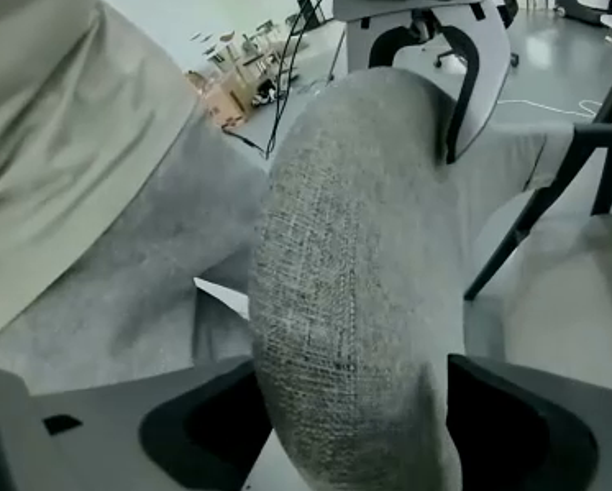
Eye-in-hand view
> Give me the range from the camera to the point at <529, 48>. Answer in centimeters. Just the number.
126.1
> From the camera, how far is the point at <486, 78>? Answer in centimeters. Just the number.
10.9
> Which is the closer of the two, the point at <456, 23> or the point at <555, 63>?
point at <456, 23>
